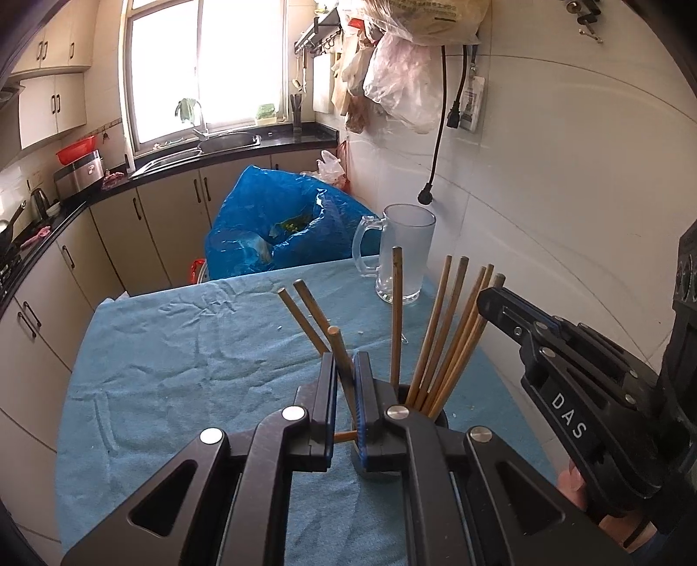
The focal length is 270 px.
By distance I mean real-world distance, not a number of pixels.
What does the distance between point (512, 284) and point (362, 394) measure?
44.7 cm

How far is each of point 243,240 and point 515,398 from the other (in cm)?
74.4

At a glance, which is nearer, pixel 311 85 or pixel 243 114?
pixel 311 85

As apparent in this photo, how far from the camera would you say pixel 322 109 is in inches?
48.97

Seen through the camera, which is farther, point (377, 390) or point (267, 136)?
point (267, 136)

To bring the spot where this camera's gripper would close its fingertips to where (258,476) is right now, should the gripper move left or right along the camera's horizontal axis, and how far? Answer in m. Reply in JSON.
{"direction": "left", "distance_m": 0.021}

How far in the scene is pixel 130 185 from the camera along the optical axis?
954 millimetres

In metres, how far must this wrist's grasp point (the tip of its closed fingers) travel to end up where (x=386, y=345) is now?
0.26

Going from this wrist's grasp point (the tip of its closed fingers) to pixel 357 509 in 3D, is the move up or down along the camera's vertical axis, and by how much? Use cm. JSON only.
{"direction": "down", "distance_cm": 19.4}

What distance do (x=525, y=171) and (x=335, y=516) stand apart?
539mm

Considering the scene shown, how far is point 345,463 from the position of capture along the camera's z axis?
254 millimetres

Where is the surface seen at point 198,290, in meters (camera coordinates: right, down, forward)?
(-0.279, -0.002, 0.453)

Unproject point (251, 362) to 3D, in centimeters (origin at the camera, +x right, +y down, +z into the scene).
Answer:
(-13.1, 9.9, 34.8)

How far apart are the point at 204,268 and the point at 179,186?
0.66 meters

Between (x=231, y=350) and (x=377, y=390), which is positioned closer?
(x=377, y=390)

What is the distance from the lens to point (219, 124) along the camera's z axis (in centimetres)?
142.0

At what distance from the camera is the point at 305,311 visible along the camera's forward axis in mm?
428

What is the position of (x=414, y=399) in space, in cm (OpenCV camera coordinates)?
(6.1, 9.6, 21.9)

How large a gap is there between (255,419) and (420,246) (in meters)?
0.33

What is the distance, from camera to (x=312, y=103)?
1.37 m

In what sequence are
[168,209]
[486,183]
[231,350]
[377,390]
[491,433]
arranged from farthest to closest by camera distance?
1. [168,209]
2. [486,183]
3. [231,350]
4. [377,390]
5. [491,433]

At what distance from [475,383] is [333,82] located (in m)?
1.36

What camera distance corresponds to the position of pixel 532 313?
119mm

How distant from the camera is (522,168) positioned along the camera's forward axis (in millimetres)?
335

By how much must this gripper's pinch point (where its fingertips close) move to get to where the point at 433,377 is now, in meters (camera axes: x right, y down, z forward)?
(0.077, 0.041, 0.088)

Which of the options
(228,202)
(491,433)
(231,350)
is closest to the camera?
(491,433)

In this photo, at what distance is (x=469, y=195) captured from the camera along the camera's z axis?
480mm
